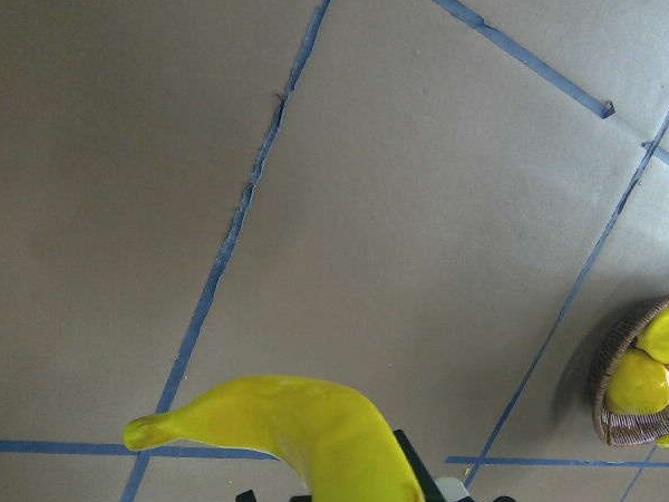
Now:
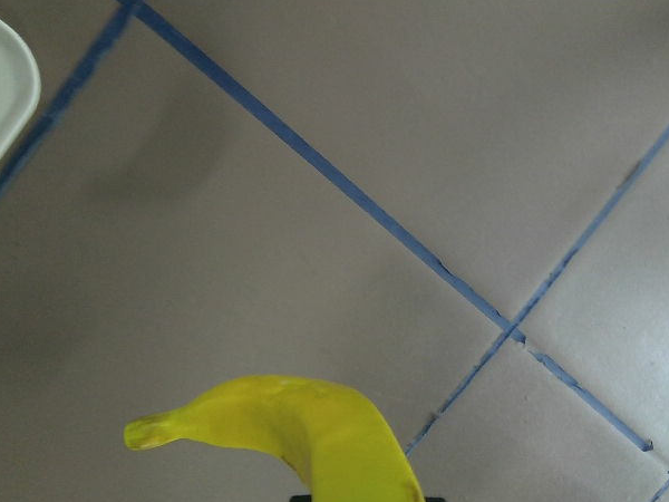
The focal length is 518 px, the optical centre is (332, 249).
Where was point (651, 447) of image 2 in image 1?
[613, 112]
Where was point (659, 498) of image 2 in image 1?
[638, 181]
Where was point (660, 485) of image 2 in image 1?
[636, 165]
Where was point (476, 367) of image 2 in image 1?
[322, 7]
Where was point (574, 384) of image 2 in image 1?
[481, 21]
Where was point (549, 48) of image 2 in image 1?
out of view
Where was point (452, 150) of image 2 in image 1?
out of view
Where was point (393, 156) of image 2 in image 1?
out of view
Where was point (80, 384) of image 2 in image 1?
out of view
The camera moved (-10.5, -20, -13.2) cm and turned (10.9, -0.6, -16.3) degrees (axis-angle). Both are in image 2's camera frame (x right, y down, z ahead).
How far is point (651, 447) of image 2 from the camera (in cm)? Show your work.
Same point in image 1: (613, 112)
Lens distortion: small
Without the rotation = (613, 112) rotated by (-10.9, 0.6, 16.3) degrees = (628, 295)
Parallax in y = 295 - 447 = -152 px
Pixels from centre = 295 - 249 = 46 px
Depth = (focal length * move down - pixels from centre * move ahead) / parallax = (518 * (-20) - 46 * (-13.2)) / (-152) = (-10360 - (-607.2)) / (-152) = -9752.8 / (-152) = 64.2 cm
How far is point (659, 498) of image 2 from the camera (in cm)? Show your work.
Same point in image 1: (638, 181)
Lens distortion: small
Without the rotation = (638, 181) rotated by (-10.9, 0.6, 16.3) degrees = (641, 369)
Parallax in y = 369 - 498 = -129 px
Pixels from centre = 369 - 249 = 120 px
Depth = (focal length * move down - pixels from centre * move ahead) / parallax = (518 * (-20) - 120 * (-13.2)) / (-129) = (-10360 - (-1584)) / (-129) = -8776 / (-129) = 68.0 cm
